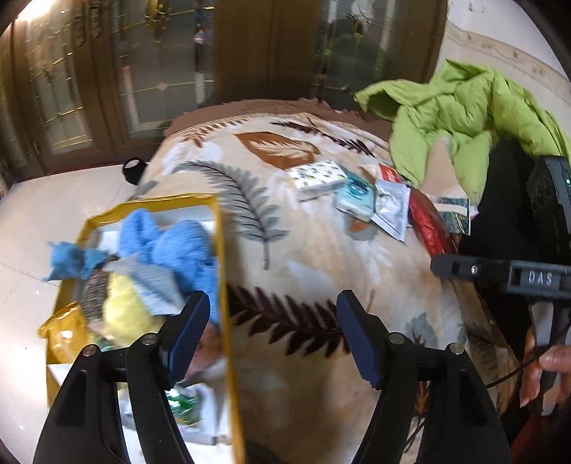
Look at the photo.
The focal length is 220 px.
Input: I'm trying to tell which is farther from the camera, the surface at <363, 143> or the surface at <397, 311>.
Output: the surface at <363, 143>
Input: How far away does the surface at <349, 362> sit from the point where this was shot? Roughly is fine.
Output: 7 inches
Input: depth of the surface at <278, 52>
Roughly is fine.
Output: 28 inches
